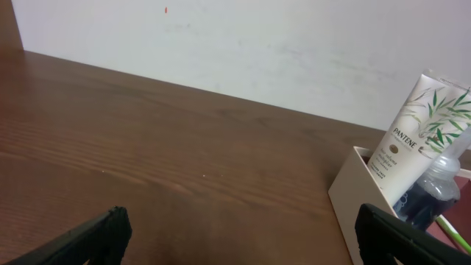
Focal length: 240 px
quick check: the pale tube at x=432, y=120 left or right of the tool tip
right

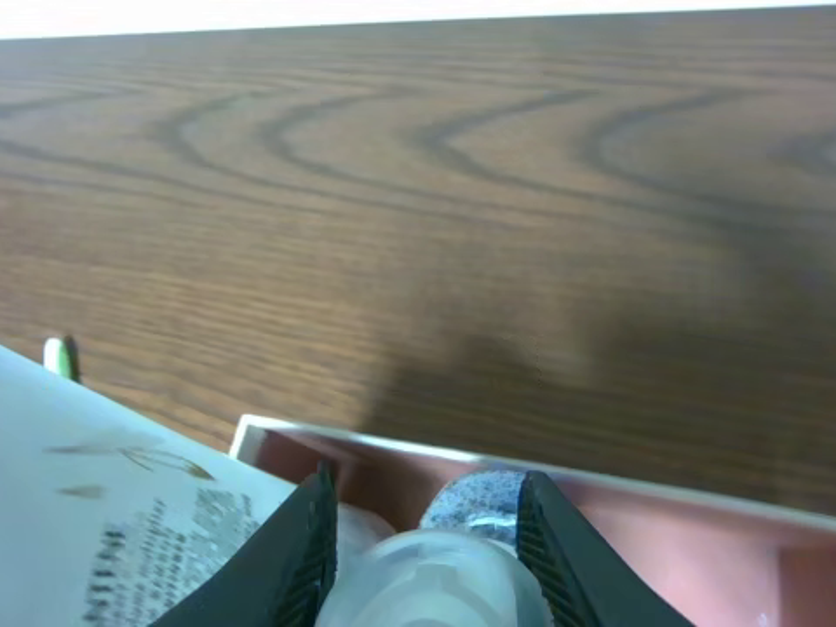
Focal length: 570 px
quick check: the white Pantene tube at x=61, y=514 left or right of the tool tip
left

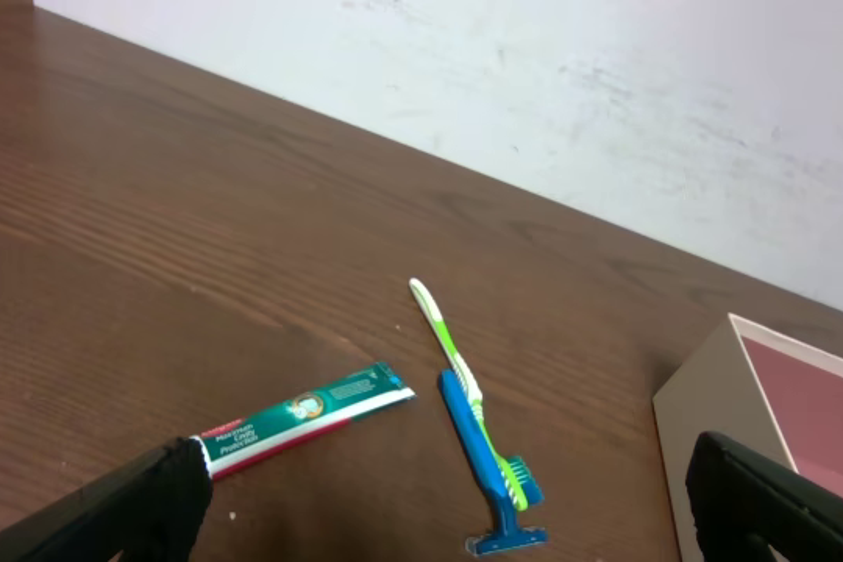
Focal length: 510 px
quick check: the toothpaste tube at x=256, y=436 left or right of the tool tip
left

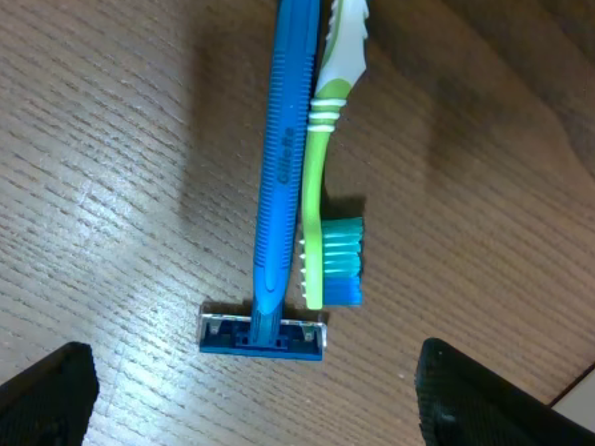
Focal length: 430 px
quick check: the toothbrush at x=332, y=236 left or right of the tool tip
right

